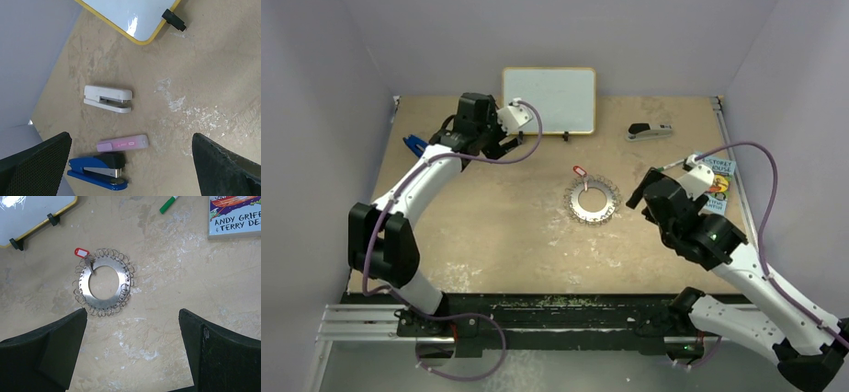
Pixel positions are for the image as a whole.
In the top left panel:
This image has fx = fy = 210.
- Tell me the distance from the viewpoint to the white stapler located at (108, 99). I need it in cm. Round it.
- The z-distance from the camera to the white stapler located at (108, 99) is 38 centimetres.
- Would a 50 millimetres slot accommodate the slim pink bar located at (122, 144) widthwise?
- Yes
